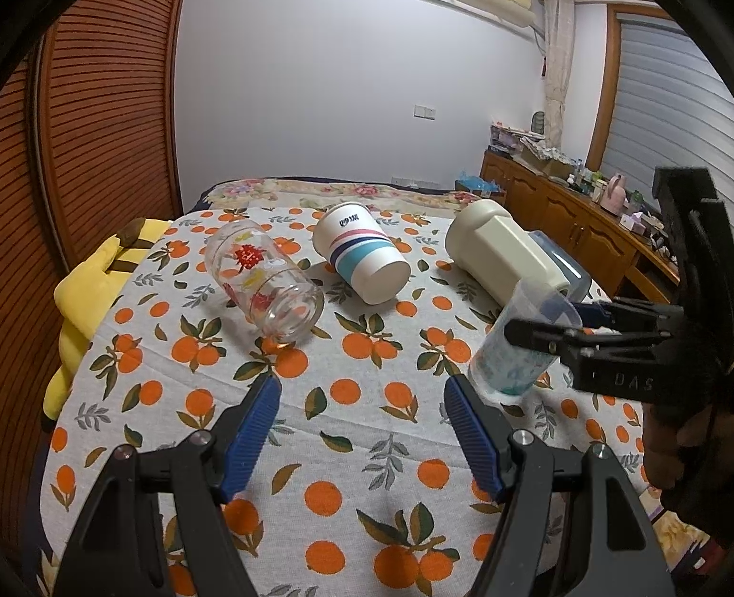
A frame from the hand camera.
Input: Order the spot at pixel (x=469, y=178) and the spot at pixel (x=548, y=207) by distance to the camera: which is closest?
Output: The spot at pixel (x=548, y=207).
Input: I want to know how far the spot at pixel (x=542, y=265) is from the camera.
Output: 24 cm.
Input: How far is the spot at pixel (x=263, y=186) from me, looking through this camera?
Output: 121 cm.
